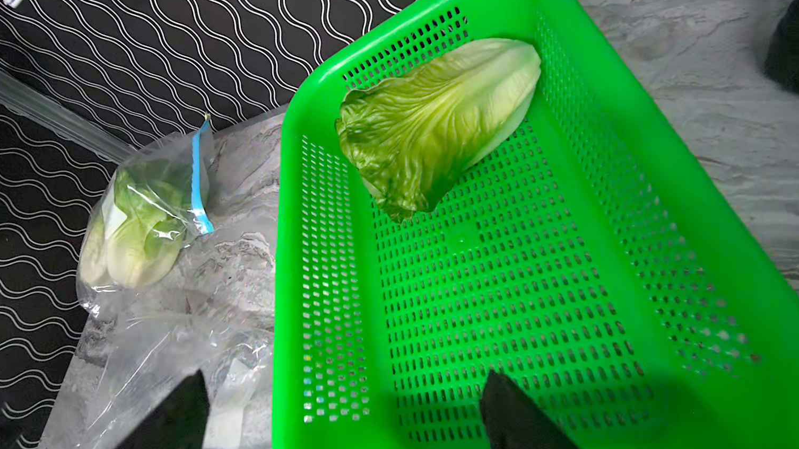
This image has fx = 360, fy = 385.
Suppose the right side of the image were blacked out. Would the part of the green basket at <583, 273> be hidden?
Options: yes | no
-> yes
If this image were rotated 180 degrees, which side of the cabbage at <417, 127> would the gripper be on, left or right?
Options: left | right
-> right
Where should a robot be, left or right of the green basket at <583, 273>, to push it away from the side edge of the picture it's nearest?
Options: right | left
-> right
